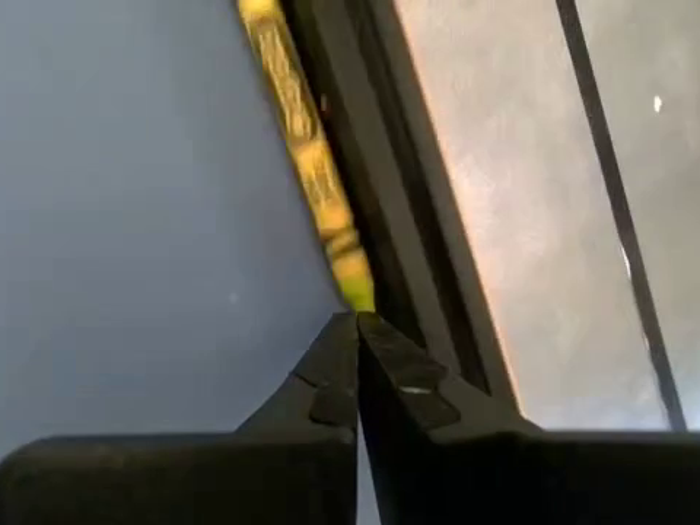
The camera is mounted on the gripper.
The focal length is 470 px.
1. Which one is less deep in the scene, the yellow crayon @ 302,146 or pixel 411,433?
Pixel 411,433 is nearer.
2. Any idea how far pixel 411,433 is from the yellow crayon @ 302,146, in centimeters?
About 6.3 cm, straight-line.
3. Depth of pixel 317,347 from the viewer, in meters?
0.085 m from the camera.
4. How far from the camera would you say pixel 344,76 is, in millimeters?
99 mm, roughly.
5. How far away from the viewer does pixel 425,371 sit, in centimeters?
The depth is 7.6 cm.
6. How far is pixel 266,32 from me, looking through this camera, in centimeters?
Its depth is about 9.7 cm.
